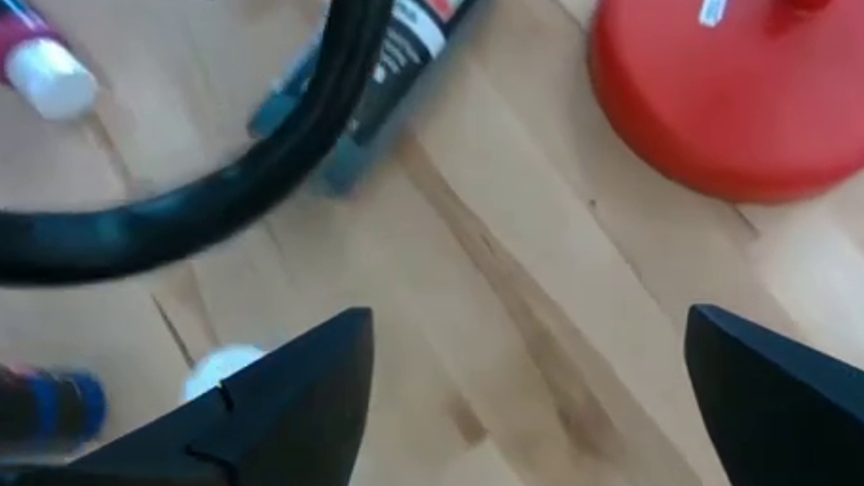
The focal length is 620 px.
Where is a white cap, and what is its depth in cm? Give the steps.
Pixel: (48, 74)
Opposite edges: (28, 102), (74, 57)
Size in the image = sqrt((74 - 28)^2 + (102 - 57)^2) = 64 px
Actual size: about 2.7 cm
Depth = focal length * actual size / size in the image = 620 * 2.7 / 64 = 26.2 cm
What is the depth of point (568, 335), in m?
0.256
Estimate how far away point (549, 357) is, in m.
0.253
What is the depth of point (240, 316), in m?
0.257
